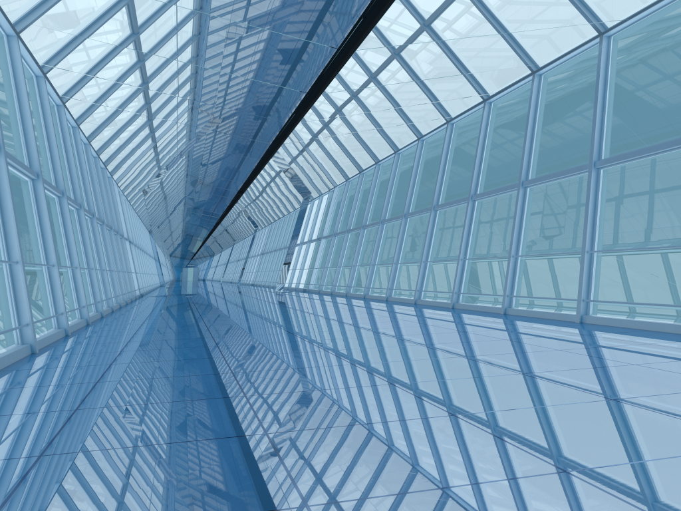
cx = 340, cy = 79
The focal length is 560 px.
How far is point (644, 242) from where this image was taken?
43988 mm

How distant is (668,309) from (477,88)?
41898 millimetres

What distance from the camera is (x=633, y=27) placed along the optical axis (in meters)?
51.8

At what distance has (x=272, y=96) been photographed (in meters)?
9.73

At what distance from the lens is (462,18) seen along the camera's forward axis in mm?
7231

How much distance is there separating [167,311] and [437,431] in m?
11.4

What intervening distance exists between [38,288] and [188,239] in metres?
34.0

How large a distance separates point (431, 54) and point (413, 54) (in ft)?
1.25

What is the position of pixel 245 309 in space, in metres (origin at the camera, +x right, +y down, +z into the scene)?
(-2.15, 5.18, 12.71)

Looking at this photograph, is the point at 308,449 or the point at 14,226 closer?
the point at 308,449

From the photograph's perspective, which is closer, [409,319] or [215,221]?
[409,319]

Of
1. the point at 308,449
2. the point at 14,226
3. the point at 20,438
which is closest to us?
the point at 308,449

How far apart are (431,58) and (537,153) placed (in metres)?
37.3

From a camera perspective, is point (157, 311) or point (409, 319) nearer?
point (409, 319)

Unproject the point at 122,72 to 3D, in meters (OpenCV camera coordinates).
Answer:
(-3.84, -0.12, 9.92)

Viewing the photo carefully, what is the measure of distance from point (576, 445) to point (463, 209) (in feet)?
115

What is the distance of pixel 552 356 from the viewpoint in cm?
490

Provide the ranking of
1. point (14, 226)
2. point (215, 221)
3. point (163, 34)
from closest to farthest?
1. point (14, 226)
2. point (163, 34)
3. point (215, 221)

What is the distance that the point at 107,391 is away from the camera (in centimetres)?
390

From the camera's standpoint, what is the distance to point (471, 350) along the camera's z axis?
5.39 meters

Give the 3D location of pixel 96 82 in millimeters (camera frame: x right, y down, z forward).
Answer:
(-4641, 42, 10692)

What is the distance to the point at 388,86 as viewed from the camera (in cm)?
987

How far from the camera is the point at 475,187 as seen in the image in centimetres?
1245
